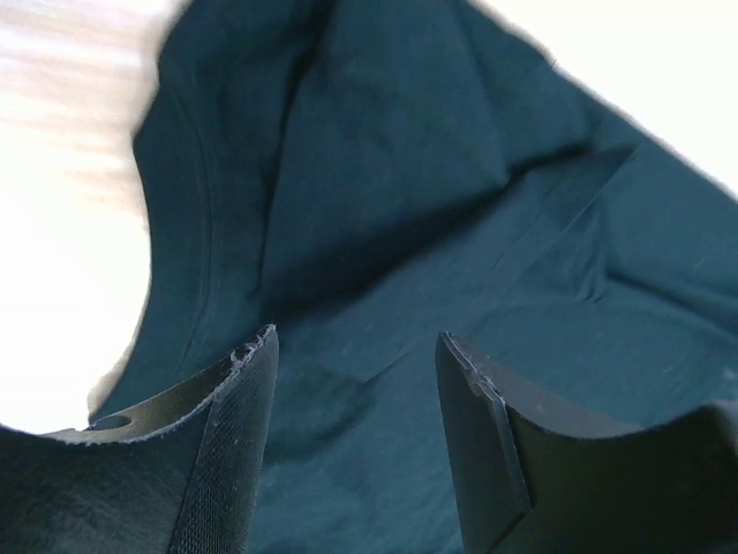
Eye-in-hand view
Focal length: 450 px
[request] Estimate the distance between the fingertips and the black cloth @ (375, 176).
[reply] 0.080 metres
